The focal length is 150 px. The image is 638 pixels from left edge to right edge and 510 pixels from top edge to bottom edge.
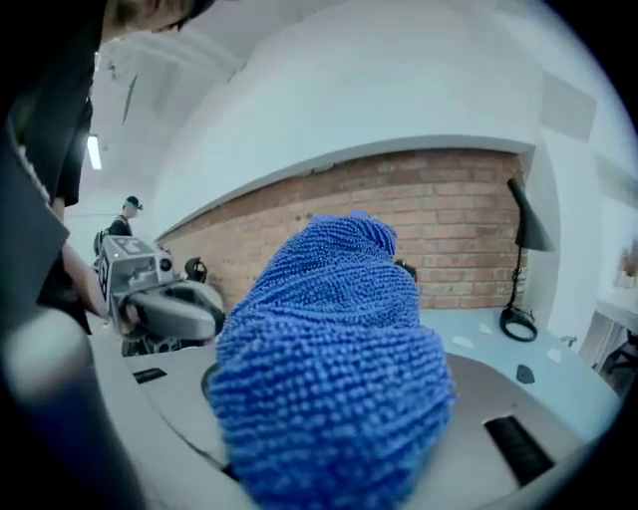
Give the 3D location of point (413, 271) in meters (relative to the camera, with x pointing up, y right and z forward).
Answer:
(-0.065, 0.350, 0.506)

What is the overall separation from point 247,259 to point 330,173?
2.572ft

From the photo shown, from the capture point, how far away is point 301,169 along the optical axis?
676 mm

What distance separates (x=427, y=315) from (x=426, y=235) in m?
0.319

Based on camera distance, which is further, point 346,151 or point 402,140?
point 346,151

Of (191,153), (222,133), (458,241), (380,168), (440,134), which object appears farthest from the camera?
(191,153)

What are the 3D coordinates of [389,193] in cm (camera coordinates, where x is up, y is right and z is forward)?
(25.5, 29.6, 57.7)

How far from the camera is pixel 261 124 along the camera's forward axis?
0.664 metres

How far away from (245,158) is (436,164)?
96.5 cm

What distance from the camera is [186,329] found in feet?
0.341

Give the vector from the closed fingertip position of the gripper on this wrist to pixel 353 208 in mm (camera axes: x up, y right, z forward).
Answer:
(258, 162, 548)

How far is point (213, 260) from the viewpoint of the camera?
1260 mm

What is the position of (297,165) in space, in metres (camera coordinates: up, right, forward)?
(0.406, -0.099, 0.631)

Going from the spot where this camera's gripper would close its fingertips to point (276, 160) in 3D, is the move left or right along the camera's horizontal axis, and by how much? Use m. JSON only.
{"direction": "left", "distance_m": 0.199}

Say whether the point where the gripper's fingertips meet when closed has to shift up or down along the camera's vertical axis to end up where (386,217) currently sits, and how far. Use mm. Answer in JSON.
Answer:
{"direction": "up", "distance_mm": 207}

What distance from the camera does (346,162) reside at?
640 mm

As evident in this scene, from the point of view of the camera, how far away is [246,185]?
0.789m

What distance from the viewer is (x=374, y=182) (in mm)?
598

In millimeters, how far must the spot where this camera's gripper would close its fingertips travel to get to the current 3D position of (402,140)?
645

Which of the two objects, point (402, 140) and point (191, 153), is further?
point (191, 153)

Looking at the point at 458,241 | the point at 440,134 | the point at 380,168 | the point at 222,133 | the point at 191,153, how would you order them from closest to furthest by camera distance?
the point at 440,134 → the point at 458,241 → the point at 380,168 → the point at 222,133 → the point at 191,153

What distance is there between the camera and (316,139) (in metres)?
0.549

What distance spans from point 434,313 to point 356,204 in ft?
1.868

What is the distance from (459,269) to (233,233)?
137.5cm

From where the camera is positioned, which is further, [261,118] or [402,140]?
[261,118]

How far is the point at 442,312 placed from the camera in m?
0.492

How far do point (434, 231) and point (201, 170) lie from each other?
1648mm
